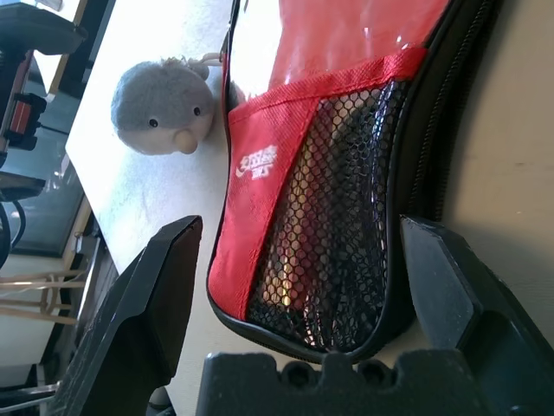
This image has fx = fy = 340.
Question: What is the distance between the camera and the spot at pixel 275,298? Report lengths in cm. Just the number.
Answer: 15.0

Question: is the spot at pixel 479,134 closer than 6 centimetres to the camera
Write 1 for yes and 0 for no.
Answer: 0

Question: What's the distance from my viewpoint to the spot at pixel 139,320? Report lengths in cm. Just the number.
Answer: 7.3

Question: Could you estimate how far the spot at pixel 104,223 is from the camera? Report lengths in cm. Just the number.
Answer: 40.5

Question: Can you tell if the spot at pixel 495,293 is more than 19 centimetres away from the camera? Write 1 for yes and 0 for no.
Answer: 0

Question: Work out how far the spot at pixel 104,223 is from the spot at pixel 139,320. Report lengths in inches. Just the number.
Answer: 14.7

